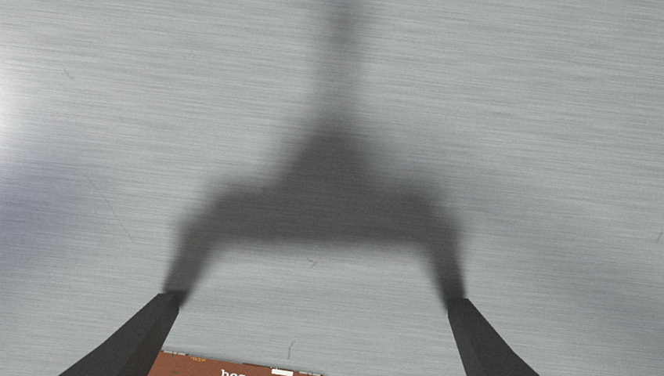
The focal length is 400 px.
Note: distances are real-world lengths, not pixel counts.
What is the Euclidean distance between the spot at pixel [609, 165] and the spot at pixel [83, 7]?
6.6 inches
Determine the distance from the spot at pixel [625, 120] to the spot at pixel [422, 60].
2.6 inches
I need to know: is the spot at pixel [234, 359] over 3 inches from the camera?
yes
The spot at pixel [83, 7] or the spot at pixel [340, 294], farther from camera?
the spot at pixel [340, 294]
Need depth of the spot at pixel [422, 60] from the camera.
4.7 inches
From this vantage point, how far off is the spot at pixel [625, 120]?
4.9 inches
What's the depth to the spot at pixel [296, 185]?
5.3 inches
